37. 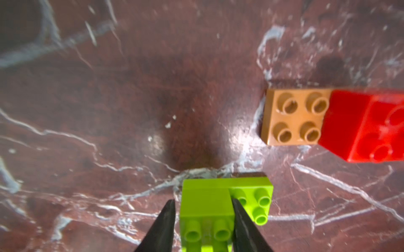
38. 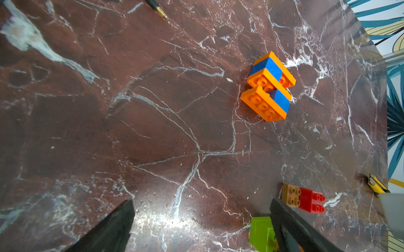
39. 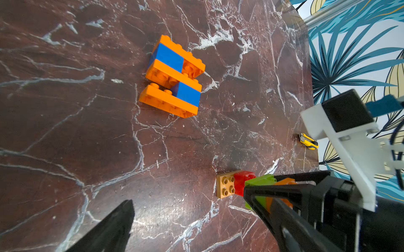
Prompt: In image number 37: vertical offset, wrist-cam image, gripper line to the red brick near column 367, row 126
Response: 0.059 m up

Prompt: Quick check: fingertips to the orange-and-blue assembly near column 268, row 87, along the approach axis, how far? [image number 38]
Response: around 0.147 m

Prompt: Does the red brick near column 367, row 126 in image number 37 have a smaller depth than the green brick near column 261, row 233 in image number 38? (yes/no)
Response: yes

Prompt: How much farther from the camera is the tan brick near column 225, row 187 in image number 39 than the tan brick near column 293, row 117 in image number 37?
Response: 0.145 m

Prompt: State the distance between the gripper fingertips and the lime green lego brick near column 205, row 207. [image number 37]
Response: around 0.013 m

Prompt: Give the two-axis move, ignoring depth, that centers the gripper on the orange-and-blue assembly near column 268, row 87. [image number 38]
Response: 0.100 m to the right, 0.041 m up

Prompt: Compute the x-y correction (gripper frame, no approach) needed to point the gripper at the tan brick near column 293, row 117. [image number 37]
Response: 0.053 m to the right, 0.055 m up

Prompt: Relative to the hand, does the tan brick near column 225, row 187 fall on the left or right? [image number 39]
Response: right

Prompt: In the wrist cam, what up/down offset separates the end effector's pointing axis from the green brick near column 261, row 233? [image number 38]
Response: 0.113 m down

